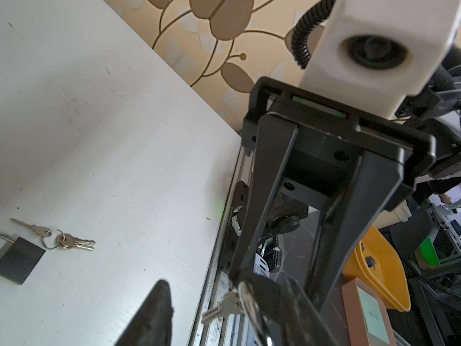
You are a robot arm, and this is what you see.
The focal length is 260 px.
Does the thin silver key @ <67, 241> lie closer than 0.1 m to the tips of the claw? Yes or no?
No.

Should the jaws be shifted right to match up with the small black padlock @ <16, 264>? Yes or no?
No.

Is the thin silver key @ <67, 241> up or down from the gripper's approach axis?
Down.

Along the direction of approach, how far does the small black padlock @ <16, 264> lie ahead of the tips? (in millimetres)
111 mm.

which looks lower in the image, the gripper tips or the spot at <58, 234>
The gripper tips.

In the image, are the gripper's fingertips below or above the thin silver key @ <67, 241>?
Below.

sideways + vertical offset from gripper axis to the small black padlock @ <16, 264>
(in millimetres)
197 mm left, 114 mm down.

